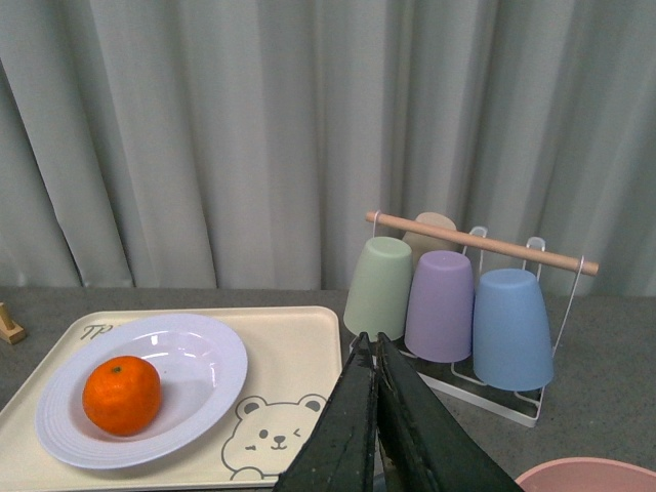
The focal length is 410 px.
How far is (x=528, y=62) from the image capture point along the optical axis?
527 mm

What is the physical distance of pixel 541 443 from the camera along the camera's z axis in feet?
1.368

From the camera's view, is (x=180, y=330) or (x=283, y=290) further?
(x=283, y=290)

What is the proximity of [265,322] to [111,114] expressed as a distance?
1.193ft

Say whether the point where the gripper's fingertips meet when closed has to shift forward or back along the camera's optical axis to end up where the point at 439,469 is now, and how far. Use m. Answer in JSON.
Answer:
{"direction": "back", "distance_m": 0.039}

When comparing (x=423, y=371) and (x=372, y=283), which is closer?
(x=372, y=283)

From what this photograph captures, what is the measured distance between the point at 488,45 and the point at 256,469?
568mm

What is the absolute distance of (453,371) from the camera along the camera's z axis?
1.599 feet

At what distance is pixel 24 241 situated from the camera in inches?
25.28

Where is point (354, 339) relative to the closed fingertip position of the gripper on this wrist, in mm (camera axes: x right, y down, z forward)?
(26, 97, 449)

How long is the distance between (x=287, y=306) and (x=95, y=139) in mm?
369

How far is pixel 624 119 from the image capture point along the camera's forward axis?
0.539 meters

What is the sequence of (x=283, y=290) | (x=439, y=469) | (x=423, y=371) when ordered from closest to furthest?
(x=439, y=469) < (x=423, y=371) < (x=283, y=290)

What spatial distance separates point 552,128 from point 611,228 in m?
0.184

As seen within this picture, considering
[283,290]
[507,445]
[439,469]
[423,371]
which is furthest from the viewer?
[283,290]

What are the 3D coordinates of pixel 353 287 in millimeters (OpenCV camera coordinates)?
(28, 43, 475)

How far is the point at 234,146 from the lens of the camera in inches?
22.31

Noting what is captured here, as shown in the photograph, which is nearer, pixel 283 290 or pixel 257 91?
pixel 257 91

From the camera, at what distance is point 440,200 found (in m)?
0.615

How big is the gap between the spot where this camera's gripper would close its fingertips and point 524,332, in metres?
0.339

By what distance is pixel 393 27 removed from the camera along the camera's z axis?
502 mm

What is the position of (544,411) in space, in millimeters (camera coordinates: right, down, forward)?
(242, 180, 452)

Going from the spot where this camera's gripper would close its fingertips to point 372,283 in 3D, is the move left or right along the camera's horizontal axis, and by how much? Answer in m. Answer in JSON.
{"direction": "right", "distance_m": 0.040}

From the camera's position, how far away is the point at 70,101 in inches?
21.25

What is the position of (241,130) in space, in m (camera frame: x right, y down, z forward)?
(-0.119, -0.163, 0.554)

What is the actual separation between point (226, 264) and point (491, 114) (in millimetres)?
467

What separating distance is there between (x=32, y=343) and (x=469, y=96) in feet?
2.277
